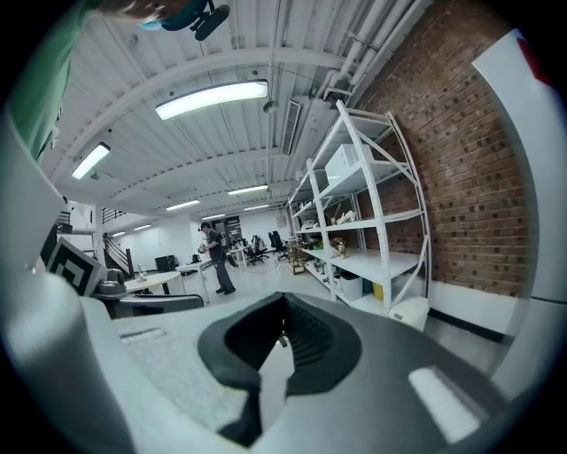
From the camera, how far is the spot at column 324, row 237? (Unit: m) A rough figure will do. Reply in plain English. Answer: The spot at column 324, row 237 has a depth from the camera of 1.7 metres.
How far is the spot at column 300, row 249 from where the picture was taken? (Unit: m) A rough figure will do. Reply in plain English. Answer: The camera sees the spot at column 300, row 249 at a depth of 3.3 metres.
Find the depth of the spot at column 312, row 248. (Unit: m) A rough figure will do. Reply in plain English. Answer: Along the camera's viewing axis, the spot at column 312, row 248 is 2.6 metres out.
